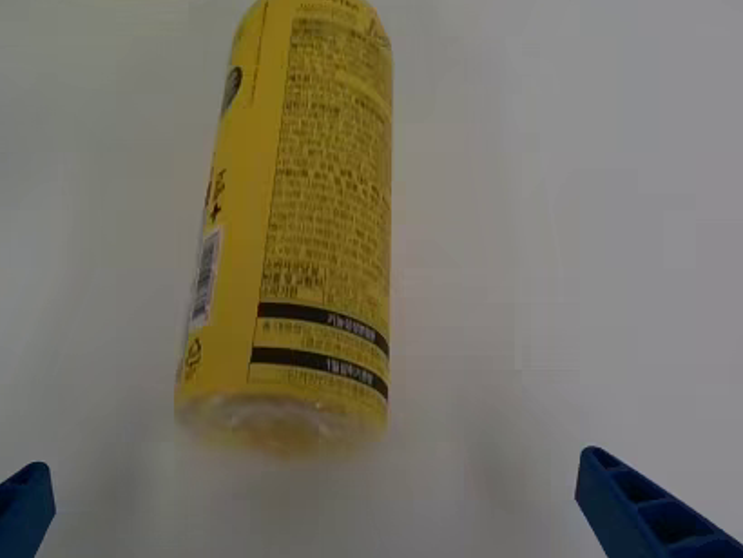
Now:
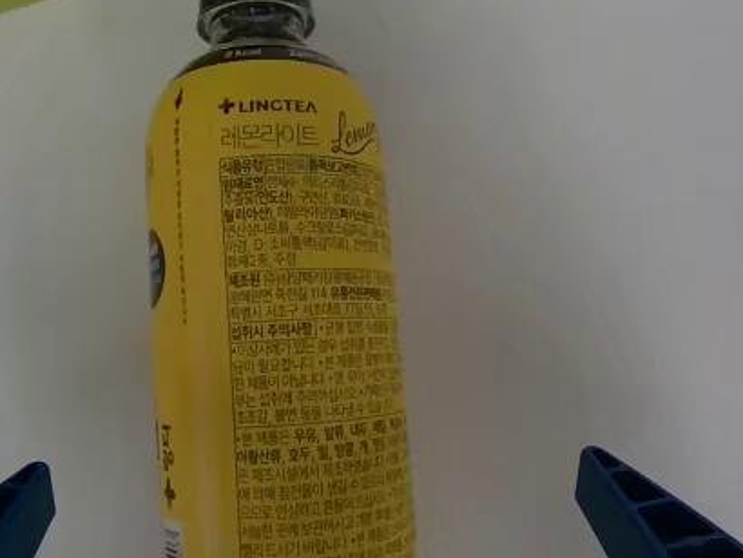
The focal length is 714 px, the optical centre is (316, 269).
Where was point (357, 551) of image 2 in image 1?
[352, 249]
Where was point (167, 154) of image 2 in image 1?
[256, 20]
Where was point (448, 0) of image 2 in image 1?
[442, 34]
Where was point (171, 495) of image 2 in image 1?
[216, 211]
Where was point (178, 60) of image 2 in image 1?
hidden
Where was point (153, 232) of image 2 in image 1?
[234, 69]
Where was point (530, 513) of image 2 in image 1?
[475, 356]
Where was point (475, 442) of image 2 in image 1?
[436, 301]
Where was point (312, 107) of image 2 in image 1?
[356, 8]
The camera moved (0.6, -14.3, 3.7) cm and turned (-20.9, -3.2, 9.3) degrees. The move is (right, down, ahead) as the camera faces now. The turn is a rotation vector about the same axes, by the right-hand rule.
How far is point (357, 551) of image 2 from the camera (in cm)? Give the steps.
Same point in image 1: (352, 249)
Lens distortion: small
With the camera's turn undone = (352, 249) rotated by (20.9, 3.2, -9.3) degrees = (370, -36)
Parallax in y = -36 - 551 = -587 px
Pixels from centre = -36 - 269 = -305 px
Depth = (focal length * move down - pixels from centre * move ahead) / parallax = (714 * (-14.3) - (-305) * 3.7) / (-587) = (-10210.2 - (-1128.5)) / (-587) = -9081.7 / (-587) = 15.5 cm
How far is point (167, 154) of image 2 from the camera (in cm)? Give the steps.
Same point in image 1: (256, 20)
Lens distortion: small
With the camera's turn undone = (256, 20) rotated by (20.9, 3.2, -9.3) degrees = (214, -315)
Parallax in y = -315 - 154 = -469 px
Pixels from centre = -315 - 269 = -584 px
Depth = (focal length * move down - pixels from centre * move ahead) / parallax = (714 * (-14.3) - (-584) * 3.7) / (-469) = (-10210.2 - (-2160.8)) / (-469) = -8049.4 / (-469) = 17.2 cm
